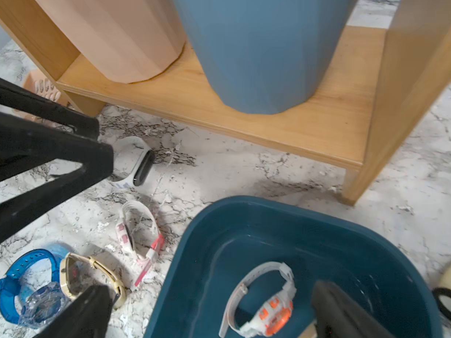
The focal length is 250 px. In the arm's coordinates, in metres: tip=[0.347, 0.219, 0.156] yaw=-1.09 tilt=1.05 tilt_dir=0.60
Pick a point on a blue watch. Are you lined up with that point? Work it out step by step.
Blue watch: pixel (7, 288)
Where the gripper would land if it went straight down: (235, 317)
Gap right in the image: about -0.236 m
Gap up in the image: about 0.023 m
Image right, in the arm's axes = (cos(yaw), sin(yaw)) = (cos(-1.09), sin(-1.09)) = (0.462, -0.887)
Image up, in the arm's axes = (-sin(yaw), cos(yaw)) = (0.887, 0.462)
Move = gap right * image right + gap up * image up = -0.236 * (0.462, -0.887) + 0.023 * (0.887, 0.462) = (-0.089, 0.220) m
New position = tip + move = (0.347, 0.219) + (-0.089, 0.220) = (0.258, 0.439) m
Distance to move = sqrt((-0.089)^2 + 0.220^2) = 0.237 m
Lined up (within 0.02 m)? 0.237 >= 0.02, so no
